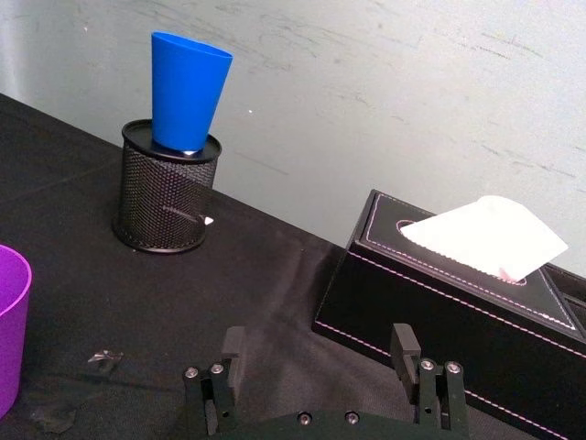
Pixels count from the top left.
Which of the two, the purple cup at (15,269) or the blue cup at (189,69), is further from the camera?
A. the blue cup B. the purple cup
A
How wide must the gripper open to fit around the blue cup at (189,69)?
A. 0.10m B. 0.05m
B
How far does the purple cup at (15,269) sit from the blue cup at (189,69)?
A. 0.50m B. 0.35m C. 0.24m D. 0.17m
D
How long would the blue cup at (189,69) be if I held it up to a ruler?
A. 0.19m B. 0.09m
B
